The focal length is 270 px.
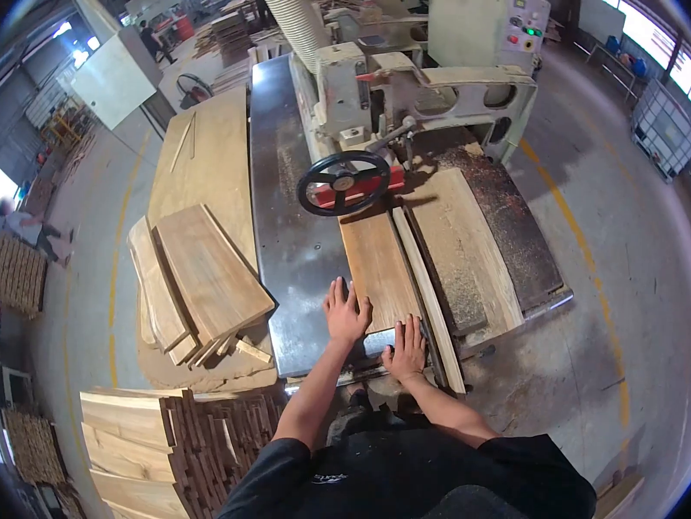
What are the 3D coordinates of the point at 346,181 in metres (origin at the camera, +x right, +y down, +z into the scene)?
(0.001, -0.181, 0.604)

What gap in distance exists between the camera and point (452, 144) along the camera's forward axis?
872 mm

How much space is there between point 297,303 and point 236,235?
32.7 centimetres

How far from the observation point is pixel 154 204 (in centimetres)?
95.7

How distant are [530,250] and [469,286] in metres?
0.26

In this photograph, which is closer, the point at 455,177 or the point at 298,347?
the point at 298,347

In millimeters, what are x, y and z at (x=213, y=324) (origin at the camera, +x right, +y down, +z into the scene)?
(-335, 165, 598)

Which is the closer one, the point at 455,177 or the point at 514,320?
the point at 514,320

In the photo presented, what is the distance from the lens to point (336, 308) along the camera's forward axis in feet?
2.16

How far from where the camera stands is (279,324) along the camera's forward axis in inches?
27.60

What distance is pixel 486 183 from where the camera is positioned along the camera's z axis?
0.77m

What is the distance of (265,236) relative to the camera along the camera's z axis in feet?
2.64

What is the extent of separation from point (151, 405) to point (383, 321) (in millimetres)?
644

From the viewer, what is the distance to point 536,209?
61.05 inches

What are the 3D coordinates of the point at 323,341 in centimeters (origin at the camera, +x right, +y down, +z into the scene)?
(-5.8, 21.2, 67.1)

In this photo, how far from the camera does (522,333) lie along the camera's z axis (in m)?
1.31

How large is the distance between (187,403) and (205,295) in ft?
1.02

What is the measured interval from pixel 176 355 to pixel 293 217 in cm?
55.0

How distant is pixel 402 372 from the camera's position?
614mm

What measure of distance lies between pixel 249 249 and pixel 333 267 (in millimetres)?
288

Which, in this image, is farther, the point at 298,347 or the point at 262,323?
the point at 262,323
